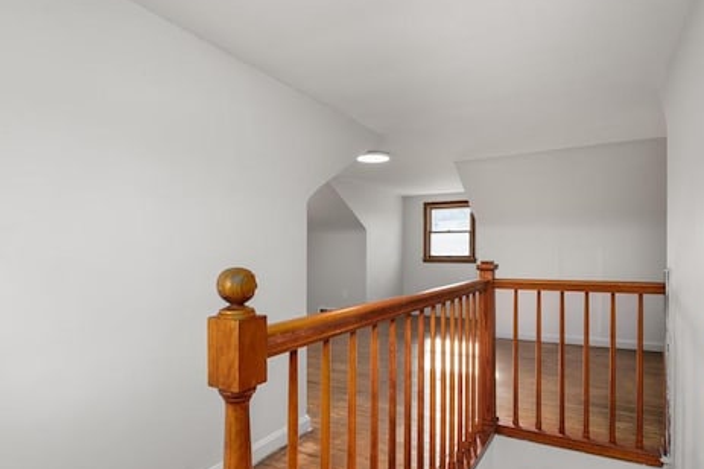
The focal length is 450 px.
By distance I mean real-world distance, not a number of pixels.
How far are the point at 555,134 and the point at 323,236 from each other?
13.2ft

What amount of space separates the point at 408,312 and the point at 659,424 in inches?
93.2

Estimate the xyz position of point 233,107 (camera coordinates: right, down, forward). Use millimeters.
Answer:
(-621, -660, 2362)

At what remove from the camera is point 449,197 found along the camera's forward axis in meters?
7.04

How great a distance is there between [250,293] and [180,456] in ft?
5.36

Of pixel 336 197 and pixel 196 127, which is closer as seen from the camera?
pixel 196 127

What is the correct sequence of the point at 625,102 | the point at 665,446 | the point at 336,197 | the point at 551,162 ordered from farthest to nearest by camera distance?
the point at 336,197 → the point at 551,162 → the point at 625,102 → the point at 665,446

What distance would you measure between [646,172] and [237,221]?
12.5ft

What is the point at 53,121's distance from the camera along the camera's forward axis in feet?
5.25

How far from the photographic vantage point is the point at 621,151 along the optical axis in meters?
4.17

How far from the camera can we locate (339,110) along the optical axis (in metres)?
3.23

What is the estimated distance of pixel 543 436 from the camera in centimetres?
261

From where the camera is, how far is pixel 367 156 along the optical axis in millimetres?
4091

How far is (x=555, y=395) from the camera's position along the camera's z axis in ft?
11.1

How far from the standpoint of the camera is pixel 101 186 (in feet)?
5.73

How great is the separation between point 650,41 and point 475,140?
1923 mm

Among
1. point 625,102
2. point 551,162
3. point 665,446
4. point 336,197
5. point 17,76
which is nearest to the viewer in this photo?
point 17,76

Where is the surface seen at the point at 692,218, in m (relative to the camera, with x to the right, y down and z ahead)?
(1.38, -0.06, 1.80)

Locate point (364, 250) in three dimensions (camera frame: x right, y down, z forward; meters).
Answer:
(0.18, 0.24, 6.57)

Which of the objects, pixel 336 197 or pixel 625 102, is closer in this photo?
pixel 625 102

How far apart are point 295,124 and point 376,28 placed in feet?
3.13

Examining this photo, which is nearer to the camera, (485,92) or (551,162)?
(485,92)

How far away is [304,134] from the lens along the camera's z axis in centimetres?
293
